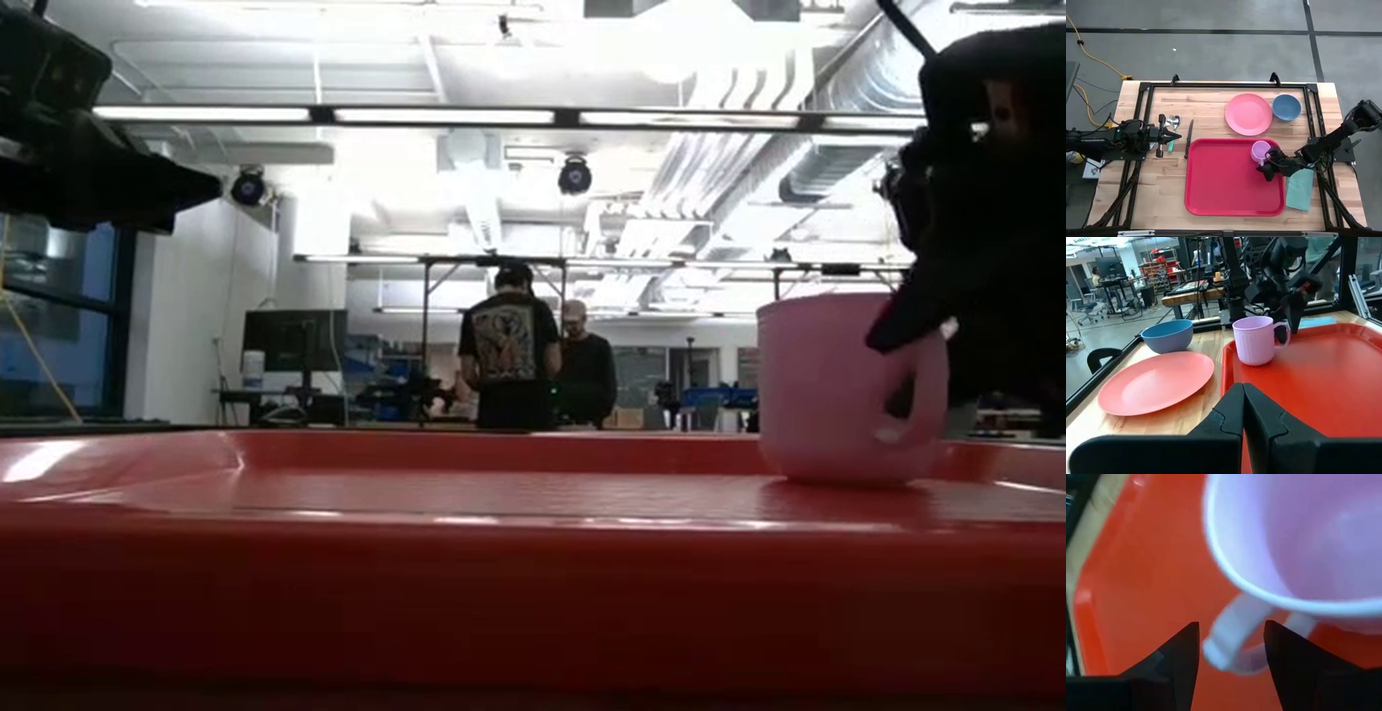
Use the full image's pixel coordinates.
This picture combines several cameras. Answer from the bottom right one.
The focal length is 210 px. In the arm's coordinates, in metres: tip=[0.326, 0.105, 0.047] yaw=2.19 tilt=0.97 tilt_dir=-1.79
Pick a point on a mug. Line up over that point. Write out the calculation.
Mug: at (1312, 540)
Where the gripper would land: (1280, 635)
Offset right in the picture ≈ 0.031 m
Offset up in the picture ≈ 0.060 m
Picture right, in the arm's axes = (cos(yaw), sin(yaw)) = (cos(2.19), sin(2.19)) = (-0.580, 0.814)
Picture up, in the arm's axes = (-sin(yaw), cos(yaw)) = (-0.814, -0.580)
Move = offset right × picture right + offset up × picture up = 0.031 × (-0.580, 0.814) + 0.060 × (-0.814, -0.580) = (-0.067, -0.010) m
Goal = tip + move = (0.326, 0.105) + (-0.067, -0.010) = (0.259, 0.095) m
Length of the move = √((-0.067)² + (-0.010)²) = 0.068 m
Lined up already (within 0.02 m)? 0.068 ≥ 0.02, so no
